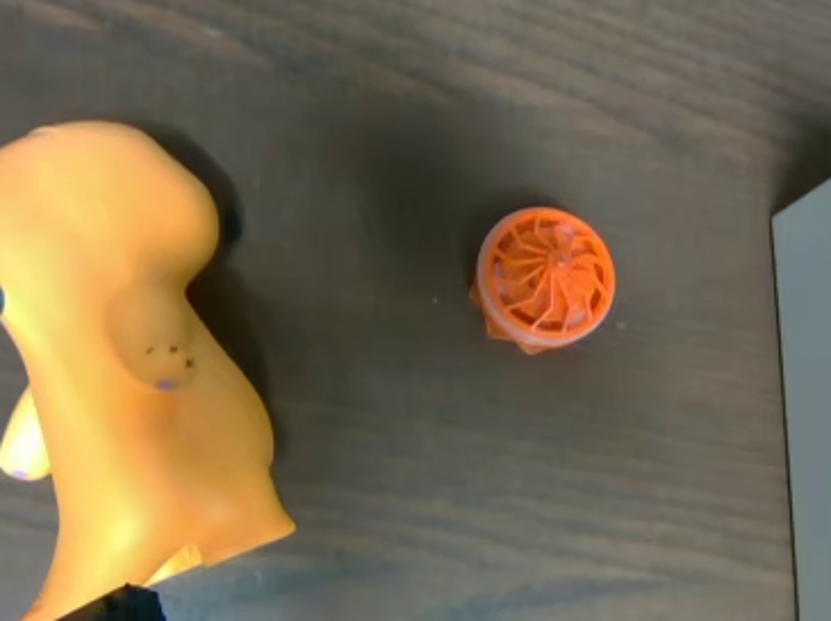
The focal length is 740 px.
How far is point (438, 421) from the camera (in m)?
0.27
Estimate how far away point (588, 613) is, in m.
0.27
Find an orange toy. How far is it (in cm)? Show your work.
Location: (542, 287)
Edge pixels: (514, 215), (570, 342)
Size in the image = sqrt((570 - 514)**2 + (342 - 215)**2) = 139 px
Real size ~ 5.0 cm
Depth = focal length * real size / size in the image = 740 * 5.0 / 139 = 26.6 cm
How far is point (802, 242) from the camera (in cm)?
30.4
